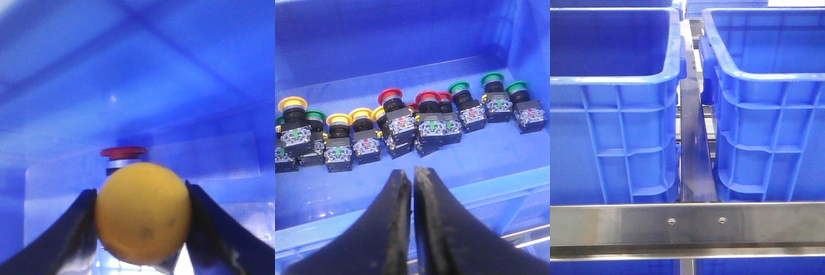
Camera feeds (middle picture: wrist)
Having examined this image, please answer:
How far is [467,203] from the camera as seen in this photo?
24.0 cm

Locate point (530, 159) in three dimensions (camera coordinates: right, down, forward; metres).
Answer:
(0.167, 0.030, 0.438)

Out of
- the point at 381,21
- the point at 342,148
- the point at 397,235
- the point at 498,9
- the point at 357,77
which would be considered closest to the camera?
the point at 397,235

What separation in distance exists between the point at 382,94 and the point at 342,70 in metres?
0.115

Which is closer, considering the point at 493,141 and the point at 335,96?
the point at 493,141

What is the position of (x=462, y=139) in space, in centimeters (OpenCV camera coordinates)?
(7.4, 0.2, 45.9)

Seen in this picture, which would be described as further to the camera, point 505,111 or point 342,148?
point 505,111

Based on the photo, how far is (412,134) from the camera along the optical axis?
0.412 m

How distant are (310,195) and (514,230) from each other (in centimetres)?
26.2

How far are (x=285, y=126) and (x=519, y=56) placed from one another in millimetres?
369

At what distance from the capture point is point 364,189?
41.6 cm

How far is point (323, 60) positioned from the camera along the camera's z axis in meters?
0.478

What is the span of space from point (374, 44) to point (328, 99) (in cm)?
11.8

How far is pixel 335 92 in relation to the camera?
1.663ft

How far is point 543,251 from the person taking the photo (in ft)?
1.233

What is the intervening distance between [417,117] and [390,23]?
0.153 meters

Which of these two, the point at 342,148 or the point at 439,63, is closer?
the point at 342,148

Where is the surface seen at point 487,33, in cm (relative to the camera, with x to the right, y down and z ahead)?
(12.8, -17.9, 51.6)

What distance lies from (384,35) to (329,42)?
83mm

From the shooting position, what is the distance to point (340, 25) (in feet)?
1.423

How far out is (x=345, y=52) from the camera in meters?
0.475

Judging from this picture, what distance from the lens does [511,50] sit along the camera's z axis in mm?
511

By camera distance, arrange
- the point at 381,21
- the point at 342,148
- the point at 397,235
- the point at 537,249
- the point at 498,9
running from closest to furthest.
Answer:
the point at 397,235 → the point at 537,249 → the point at 342,148 → the point at 381,21 → the point at 498,9
